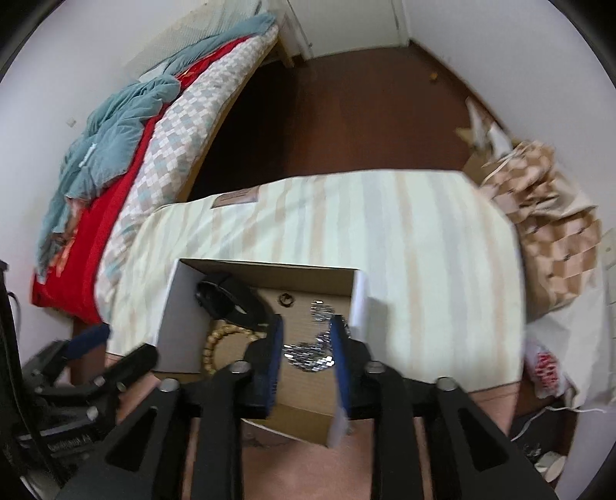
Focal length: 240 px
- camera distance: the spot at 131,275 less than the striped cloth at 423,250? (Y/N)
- N
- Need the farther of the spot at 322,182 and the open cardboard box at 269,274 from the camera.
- the spot at 322,182
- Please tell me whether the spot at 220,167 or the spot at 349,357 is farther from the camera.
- the spot at 220,167
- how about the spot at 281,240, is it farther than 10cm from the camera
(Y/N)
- Y
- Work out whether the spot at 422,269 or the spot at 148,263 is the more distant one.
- the spot at 148,263
